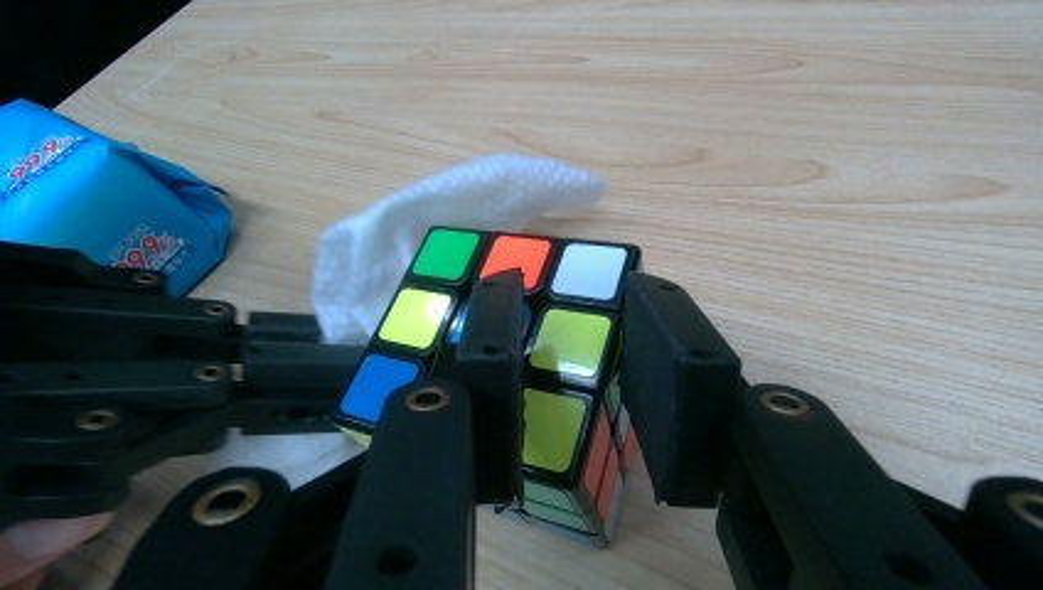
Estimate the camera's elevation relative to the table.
The lens's height over the table is 5.9 inches.
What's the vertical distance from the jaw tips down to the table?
The fingertips are 2.2 inches off the table.
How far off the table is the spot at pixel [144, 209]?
Relative to the table, the height of the spot at pixel [144, 209] is 1.6 inches.
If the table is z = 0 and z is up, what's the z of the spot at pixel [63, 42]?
Relative to the table, the height of the spot at pixel [63, 42] is 0.0 inches.
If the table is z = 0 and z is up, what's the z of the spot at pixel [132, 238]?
Relative to the table, the height of the spot at pixel [132, 238] is 1.4 inches.
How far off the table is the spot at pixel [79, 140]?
Measured up from the table, the spot at pixel [79, 140] is at 2.6 inches.
